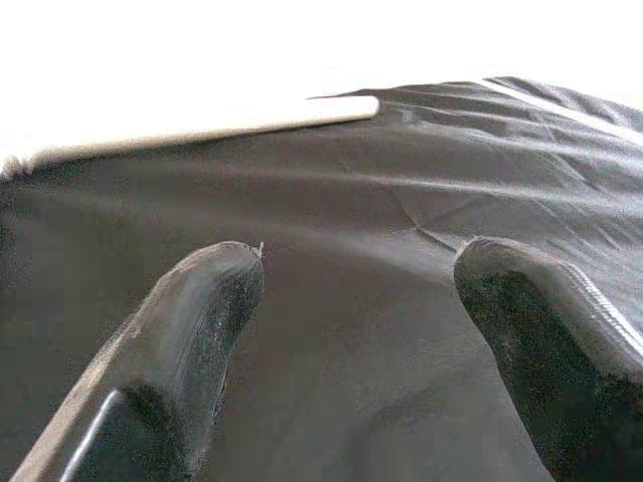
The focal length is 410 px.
range to pixel column 523, row 366 (m) ... 0.074
range to pixel column 454, row 179 (m) ... 0.394
range to pixel column 494, row 249 (m) ... 0.085
range to pixel column 429, row 384 (m) ... 0.218
range to pixel column 581, row 232 (m) ... 0.343
range to pixel column 204, row 367 (m) ... 0.067
lens-to-pixel column 315, row 159 distance (m) ... 0.416
